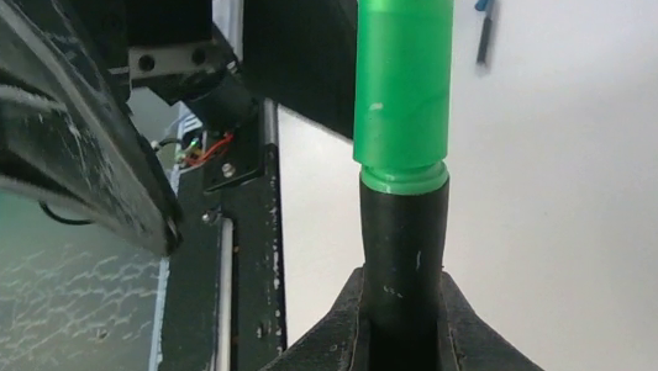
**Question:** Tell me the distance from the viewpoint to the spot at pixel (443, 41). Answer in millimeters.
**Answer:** Somewhere near 83 mm.

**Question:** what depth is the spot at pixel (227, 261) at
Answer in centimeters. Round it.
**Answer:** Maybe 52 cm.

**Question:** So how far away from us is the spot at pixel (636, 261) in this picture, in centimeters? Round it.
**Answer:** Depth: 34 cm.

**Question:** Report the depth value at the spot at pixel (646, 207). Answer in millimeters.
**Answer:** That's 363 mm.

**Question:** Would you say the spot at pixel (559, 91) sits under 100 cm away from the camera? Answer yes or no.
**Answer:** yes

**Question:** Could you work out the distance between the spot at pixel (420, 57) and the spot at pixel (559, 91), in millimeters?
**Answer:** Around 432 mm.

